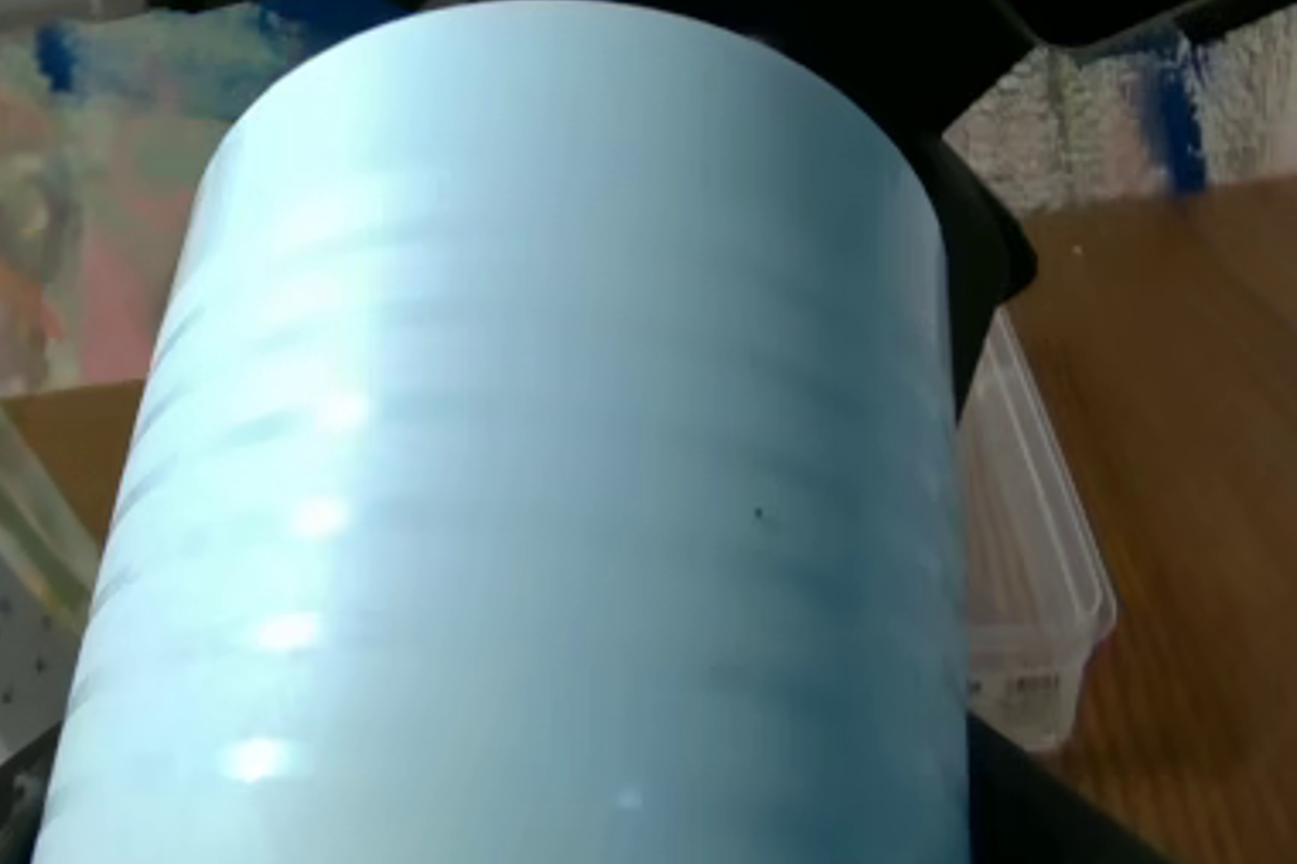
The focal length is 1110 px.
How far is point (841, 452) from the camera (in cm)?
7.9
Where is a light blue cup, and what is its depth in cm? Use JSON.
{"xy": [513, 763], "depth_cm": 6.4}
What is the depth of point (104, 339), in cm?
106.8
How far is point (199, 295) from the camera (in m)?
0.093
